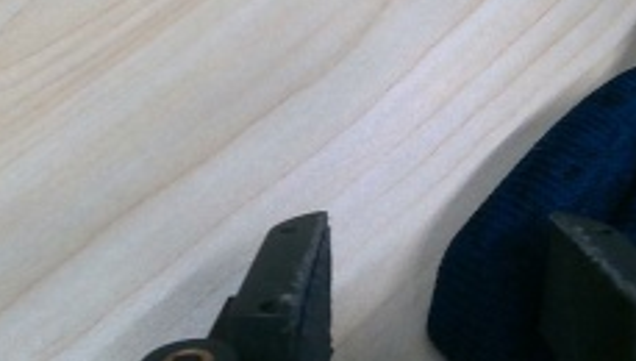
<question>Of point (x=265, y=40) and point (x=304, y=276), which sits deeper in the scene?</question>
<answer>point (x=265, y=40)</answer>
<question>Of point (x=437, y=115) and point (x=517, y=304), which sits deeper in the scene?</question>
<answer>point (x=437, y=115)</answer>
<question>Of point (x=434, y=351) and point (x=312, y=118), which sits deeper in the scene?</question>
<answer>point (x=312, y=118)</answer>
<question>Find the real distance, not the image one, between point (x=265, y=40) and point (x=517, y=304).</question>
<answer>around 8.9cm</answer>
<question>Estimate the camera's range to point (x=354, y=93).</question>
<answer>around 14.2cm</answer>
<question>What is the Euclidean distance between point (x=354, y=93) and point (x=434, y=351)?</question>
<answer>around 6.2cm</answer>
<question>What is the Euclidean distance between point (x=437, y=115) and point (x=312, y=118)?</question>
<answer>around 2.9cm</answer>
